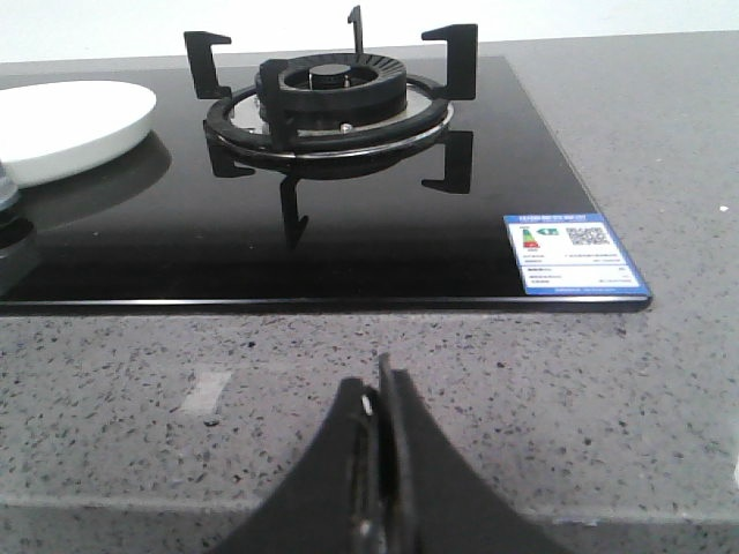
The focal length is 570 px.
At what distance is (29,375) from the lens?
0.208 metres

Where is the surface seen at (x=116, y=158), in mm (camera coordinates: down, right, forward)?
(-68, -162, 370)

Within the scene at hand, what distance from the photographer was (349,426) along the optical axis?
0.282 feet

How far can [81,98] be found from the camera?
451 millimetres

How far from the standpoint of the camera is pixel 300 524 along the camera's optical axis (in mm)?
63

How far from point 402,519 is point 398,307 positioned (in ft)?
0.530

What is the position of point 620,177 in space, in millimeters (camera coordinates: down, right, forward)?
(-50, 146, 329)

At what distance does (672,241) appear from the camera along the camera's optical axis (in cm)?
26.6

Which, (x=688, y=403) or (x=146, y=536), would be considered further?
(x=688, y=403)

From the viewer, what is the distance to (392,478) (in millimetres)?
85

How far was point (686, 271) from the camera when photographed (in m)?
0.244

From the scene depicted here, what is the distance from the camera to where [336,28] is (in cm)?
65.8

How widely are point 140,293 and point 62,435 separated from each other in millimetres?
72

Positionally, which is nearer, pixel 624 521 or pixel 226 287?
pixel 624 521

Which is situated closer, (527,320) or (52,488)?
(52,488)

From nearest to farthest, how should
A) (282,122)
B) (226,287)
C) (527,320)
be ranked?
(527,320), (226,287), (282,122)

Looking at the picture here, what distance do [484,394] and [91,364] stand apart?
14.3cm

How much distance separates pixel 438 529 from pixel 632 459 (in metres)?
0.128

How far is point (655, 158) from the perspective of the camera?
34.7 centimetres

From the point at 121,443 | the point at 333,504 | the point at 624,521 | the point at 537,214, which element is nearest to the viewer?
the point at 333,504

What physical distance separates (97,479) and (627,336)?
0.604 ft

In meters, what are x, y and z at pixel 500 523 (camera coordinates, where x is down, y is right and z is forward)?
(0.028, 0.015, 0.062)

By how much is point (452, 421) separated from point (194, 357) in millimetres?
98
